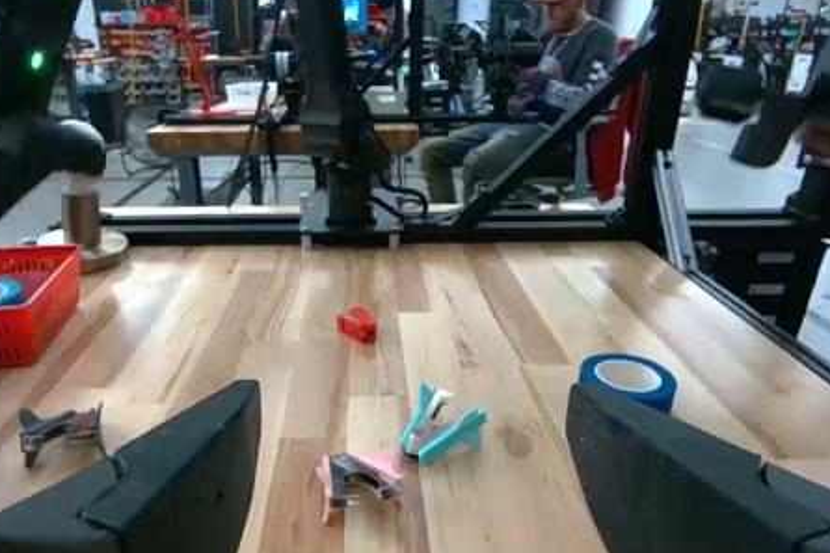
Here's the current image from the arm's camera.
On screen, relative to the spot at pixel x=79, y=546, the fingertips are higher.
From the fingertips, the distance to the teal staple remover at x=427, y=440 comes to 28.1 centimeters.
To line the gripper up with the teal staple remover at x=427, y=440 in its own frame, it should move 2.9 centimeters right and 14.8 centimeters down.
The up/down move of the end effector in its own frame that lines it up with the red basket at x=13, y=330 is 11.2 centimeters down.
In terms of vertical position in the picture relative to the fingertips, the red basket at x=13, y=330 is further up.
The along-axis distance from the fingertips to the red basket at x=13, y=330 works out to 33.3 centimeters.
